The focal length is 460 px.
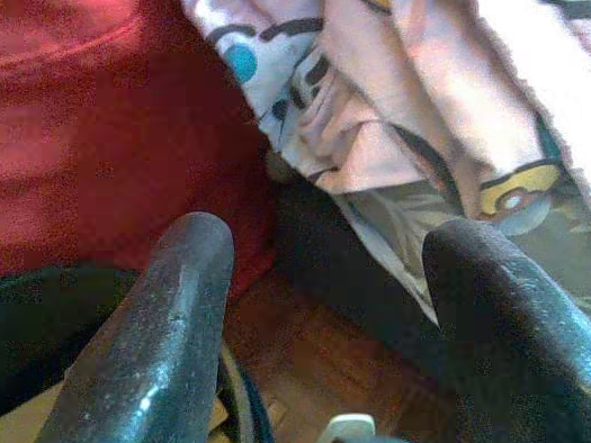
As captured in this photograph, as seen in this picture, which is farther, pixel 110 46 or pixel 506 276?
pixel 110 46

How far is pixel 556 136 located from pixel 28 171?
36.0 cm

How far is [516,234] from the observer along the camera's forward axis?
31.9 centimetres

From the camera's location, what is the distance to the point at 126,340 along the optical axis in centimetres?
6.1

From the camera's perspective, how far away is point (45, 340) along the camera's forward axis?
44.6cm

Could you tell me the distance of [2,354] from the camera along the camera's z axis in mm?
425

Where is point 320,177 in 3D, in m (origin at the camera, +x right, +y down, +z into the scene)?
(0.019, -0.036, 0.370)

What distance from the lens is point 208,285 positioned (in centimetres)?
7.5

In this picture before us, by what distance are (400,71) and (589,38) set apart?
0.10 metres

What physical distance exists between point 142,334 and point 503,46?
0.802ft

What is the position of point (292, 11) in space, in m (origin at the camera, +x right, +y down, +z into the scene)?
(-0.003, -0.148, 0.317)

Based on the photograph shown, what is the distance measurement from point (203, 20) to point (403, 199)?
0.666ft

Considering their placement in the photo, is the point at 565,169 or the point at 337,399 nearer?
the point at 565,169

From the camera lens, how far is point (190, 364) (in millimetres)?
64

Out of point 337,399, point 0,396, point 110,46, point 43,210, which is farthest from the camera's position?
point 337,399

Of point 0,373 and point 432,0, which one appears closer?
point 432,0

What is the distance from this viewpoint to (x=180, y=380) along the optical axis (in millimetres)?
61

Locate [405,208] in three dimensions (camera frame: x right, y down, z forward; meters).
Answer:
(0.089, -0.010, 0.370)

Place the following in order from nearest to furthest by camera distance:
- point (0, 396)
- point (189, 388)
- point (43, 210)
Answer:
1. point (189, 388)
2. point (43, 210)
3. point (0, 396)

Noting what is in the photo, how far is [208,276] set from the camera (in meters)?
0.08

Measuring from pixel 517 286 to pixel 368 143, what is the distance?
0.775 feet

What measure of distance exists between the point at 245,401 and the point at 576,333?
0.28 meters

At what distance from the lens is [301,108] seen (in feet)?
1.17
